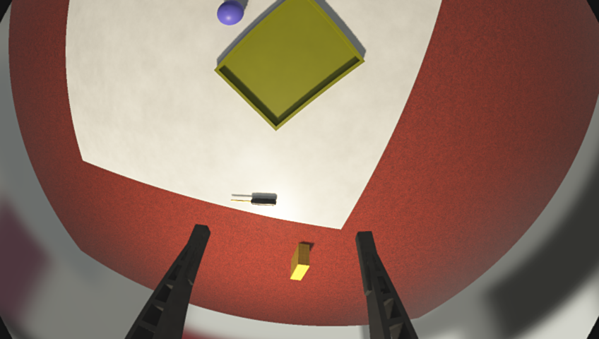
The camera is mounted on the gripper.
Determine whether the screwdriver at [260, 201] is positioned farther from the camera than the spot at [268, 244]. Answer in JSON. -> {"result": false}
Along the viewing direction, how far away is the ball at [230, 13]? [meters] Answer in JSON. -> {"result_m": 0.228}
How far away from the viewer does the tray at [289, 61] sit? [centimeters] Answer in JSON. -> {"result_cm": 30.6}
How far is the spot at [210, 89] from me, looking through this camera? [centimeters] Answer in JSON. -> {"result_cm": 33.3}
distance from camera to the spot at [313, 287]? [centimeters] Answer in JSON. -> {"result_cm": 231.8}
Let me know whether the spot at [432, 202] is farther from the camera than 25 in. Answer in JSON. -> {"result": true}
